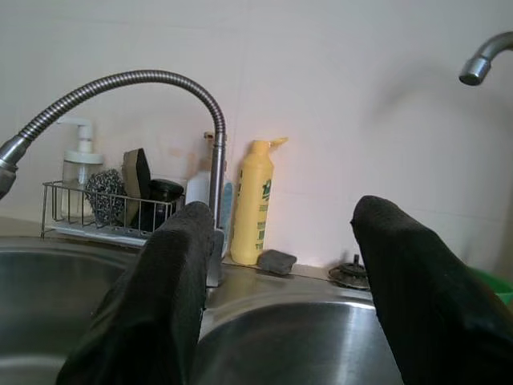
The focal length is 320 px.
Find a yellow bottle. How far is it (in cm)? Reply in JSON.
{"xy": [257, 201], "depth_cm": 49.1}
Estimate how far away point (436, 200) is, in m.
0.51
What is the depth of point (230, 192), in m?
0.51
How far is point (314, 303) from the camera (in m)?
0.41
